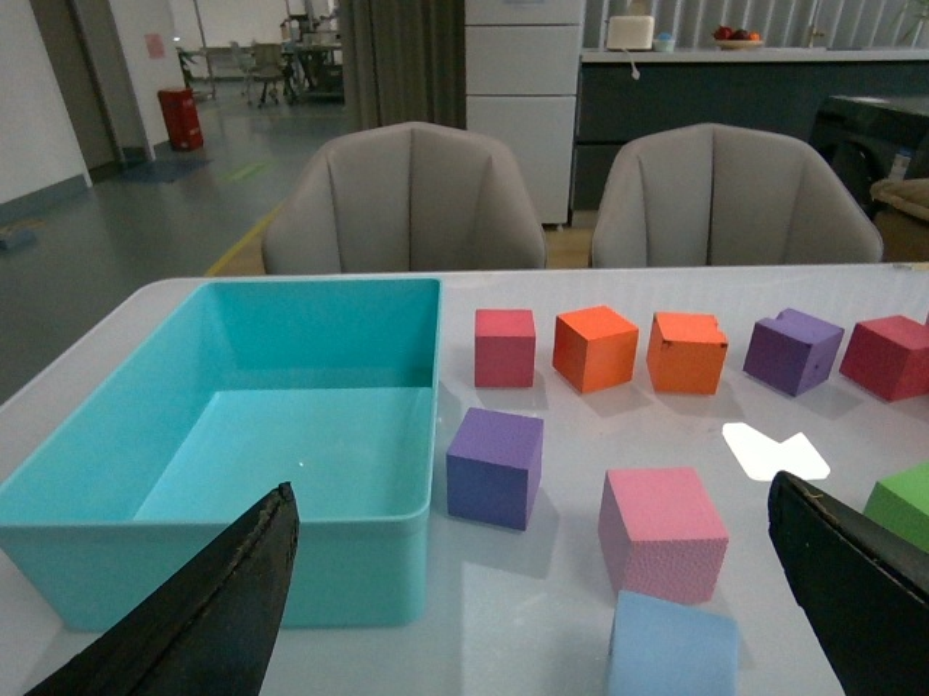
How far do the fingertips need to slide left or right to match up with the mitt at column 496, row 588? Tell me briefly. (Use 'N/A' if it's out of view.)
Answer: N/A
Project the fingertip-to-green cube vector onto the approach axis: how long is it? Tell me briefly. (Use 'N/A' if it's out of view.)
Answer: I'd say 18.3 centimetres.
